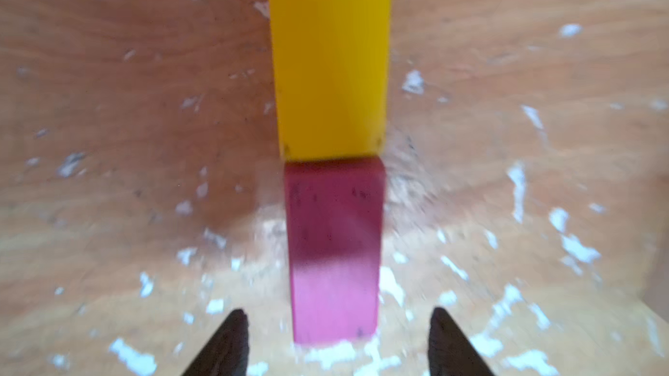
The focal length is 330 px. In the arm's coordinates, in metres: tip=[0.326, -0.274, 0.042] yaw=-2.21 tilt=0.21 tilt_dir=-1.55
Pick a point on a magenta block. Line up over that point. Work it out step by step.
Magenta block: pixel (332, 248)
Where the gripper would land: (333, 300)
Offset right in the image ≈ -0.001 m
Offset up in the image ≈ 0.019 m
Image right, in the arm's axes = (cos(yaw), sin(yaw)) = (cos(-2.21), sin(-2.21)) = (-0.597, -0.803)
Image up, in the arm's axes = (-sin(yaw), cos(yaw)) = (0.803, -0.597)
Move = offset right × image right + offset up × image up = -0.001 × (-0.597, -0.803) + 0.019 × (0.803, -0.597) = (0.016, -0.011) m
Target = tip + move = (0.326, -0.274) + (0.016, -0.011) = (0.342, -0.285) m
Distance to move = √(0.016² + (-0.011)²) = 0.019 m
Lined up before the move (within 0.02 m)? 0.019 < 0.02, so yes
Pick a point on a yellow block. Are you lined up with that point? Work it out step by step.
Yellow block: pixel (330, 22)
Where the gripper would land: (333, 300)
Offset right in the image ≈ 0.000 m
Offset up in the image ≈ 0.079 m
Image right, in the arm's axes = (cos(yaw), sin(yaw)) = (cos(-2.21), sin(-2.21)) = (-0.597, -0.803)
Image up, in the arm's axes = (-sin(yaw), cos(yaw)) = (0.803, -0.597)
Move = offset right × image right + offset up × image up = 0.000 × (-0.597, -0.803) + 0.079 × (0.803, -0.597) = (0.063, -0.047) m
Target = tip + move = (0.326, -0.274) + (0.063, -0.047) = (0.389, -0.321) m
Distance to move = √(0.063² + (-0.047)²) = 0.079 m
Lined up (within 0.02 m)? 0.079 ≥ 0.02, so no
